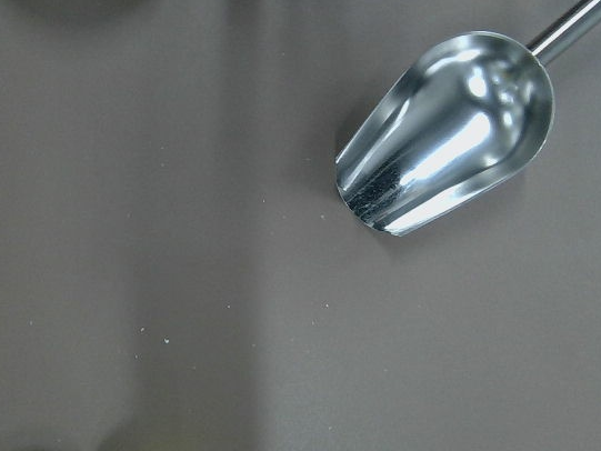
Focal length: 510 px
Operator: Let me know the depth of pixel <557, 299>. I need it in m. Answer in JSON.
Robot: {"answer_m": 0.369}
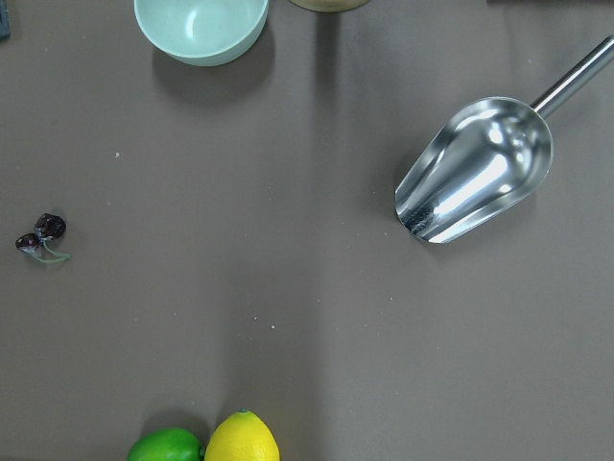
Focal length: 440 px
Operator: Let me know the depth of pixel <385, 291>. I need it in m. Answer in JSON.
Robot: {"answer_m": 0.432}
